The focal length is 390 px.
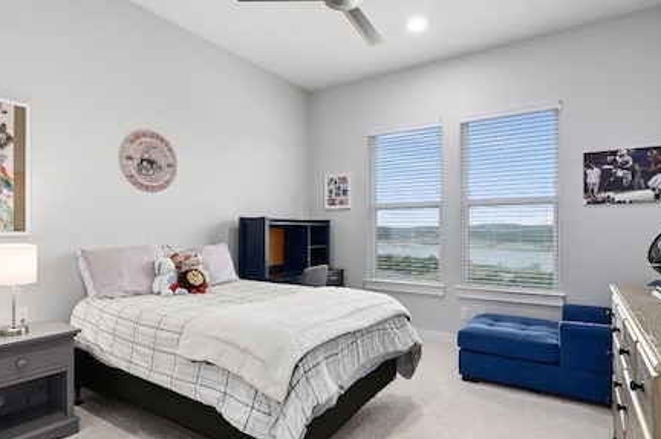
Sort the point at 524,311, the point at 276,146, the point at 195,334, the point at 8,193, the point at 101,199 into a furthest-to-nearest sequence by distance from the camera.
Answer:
the point at 276,146 > the point at 524,311 > the point at 101,199 > the point at 8,193 > the point at 195,334

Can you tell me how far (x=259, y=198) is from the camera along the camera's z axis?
464 cm

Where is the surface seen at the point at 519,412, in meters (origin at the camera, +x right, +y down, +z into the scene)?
(1.30, 1.34, 2.71)

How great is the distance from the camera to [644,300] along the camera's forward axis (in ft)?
5.92

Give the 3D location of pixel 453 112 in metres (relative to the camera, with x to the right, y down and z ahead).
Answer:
(1.32, -1.15, 4.42)

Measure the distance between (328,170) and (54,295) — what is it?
11.3 ft

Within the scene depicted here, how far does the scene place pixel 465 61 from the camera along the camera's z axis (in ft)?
14.3

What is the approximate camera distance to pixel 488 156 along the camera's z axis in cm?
426

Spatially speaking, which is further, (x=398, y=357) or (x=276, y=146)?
(x=276, y=146)

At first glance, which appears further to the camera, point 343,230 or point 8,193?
point 343,230

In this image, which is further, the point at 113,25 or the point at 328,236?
the point at 328,236

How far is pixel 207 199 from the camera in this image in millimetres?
3991

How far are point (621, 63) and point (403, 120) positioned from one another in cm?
203

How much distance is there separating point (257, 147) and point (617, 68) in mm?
3560

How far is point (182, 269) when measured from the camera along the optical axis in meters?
3.08

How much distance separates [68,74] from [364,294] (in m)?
2.75

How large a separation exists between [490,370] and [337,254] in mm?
2454

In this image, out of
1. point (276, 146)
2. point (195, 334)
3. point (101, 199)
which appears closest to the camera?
point (195, 334)

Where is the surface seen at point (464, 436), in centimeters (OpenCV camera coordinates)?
(81, 133, 236)

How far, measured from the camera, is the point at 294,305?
241 cm

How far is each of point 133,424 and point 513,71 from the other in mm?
4505

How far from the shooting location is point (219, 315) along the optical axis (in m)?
2.13

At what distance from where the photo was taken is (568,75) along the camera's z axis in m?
3.87
